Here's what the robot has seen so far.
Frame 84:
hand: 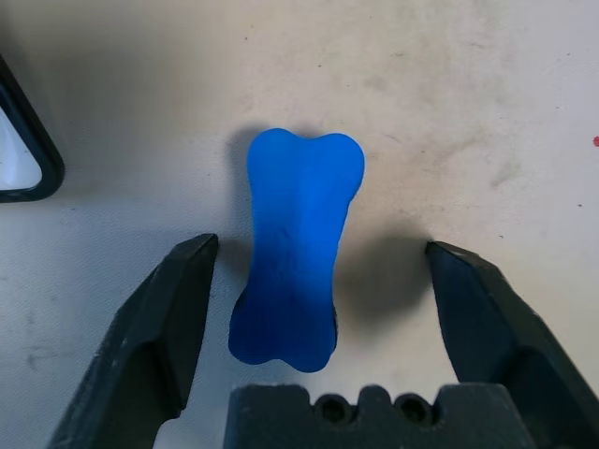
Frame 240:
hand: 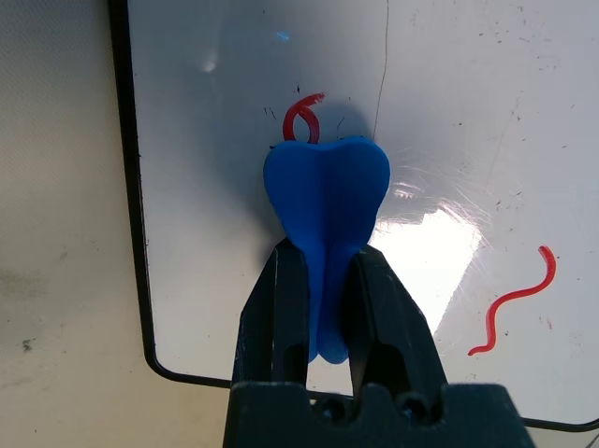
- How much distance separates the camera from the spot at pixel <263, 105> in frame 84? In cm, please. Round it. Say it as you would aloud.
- twelve centimetres
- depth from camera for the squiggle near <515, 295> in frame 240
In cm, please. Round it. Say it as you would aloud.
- fourteen centimetres
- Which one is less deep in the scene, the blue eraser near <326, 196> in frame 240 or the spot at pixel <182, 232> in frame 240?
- the blue eraser near <326, 196> in frame 240
